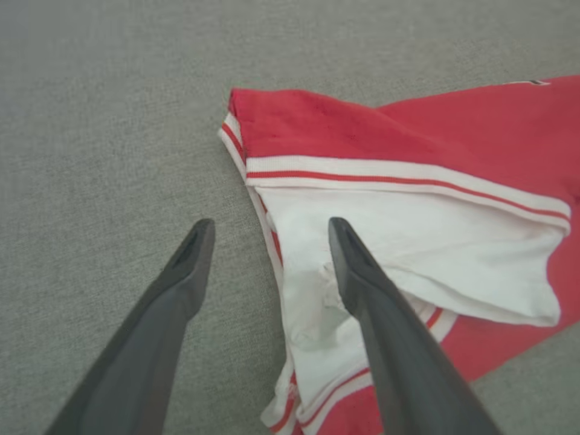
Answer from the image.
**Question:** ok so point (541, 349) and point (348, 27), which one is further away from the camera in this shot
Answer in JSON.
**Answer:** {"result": "point (348, 27)"}

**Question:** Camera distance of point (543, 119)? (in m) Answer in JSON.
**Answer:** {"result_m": 0.198}

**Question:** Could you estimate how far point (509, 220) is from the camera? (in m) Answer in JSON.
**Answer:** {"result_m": 0.161}

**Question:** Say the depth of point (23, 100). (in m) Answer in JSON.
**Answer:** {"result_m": 0.184}

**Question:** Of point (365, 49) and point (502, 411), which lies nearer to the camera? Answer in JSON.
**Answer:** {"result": "point (502, 411)"}

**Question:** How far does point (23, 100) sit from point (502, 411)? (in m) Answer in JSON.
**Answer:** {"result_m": 0.349}

